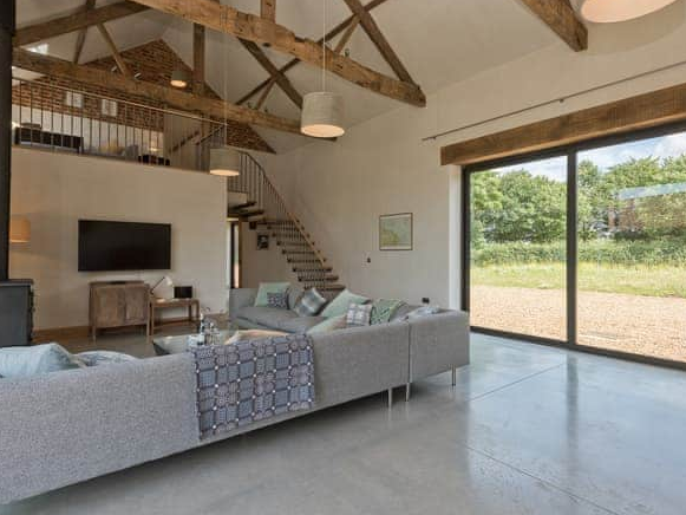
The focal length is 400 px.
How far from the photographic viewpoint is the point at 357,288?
8156mm

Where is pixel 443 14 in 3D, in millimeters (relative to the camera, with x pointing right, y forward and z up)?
(1343, 5322, 3256)

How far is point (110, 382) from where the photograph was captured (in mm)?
1934

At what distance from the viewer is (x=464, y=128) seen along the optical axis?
608cm

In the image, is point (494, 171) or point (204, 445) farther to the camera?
point (494, 171)

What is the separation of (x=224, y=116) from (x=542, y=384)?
6.20 meters

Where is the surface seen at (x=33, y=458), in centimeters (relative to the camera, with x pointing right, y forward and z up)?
(-138, 175, -90)

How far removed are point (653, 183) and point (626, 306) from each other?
1.44 meters

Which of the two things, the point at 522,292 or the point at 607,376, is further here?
the point at 522,292

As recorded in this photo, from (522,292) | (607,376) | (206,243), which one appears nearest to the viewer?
(607,376)

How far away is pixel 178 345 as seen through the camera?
12.2ft

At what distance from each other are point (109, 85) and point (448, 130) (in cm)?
528

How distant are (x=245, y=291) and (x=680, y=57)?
19.7 ft

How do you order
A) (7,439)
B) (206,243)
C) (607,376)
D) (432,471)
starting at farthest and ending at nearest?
(206,243) → (607,376) → (432,471) → (7,439)

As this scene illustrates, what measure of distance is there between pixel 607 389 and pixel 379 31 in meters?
5.51

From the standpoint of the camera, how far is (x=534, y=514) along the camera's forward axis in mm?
1984

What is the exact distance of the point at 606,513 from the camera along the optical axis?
2.01 m

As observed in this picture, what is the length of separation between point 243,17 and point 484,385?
4.54m

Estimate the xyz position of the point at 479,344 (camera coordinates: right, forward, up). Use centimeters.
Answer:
(187, 553, -119)

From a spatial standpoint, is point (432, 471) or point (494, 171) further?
point (494, 171)

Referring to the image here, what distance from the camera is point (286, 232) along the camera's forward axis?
9.52m

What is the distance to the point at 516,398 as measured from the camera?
3.49m

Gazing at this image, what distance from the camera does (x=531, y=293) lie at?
5.66 m
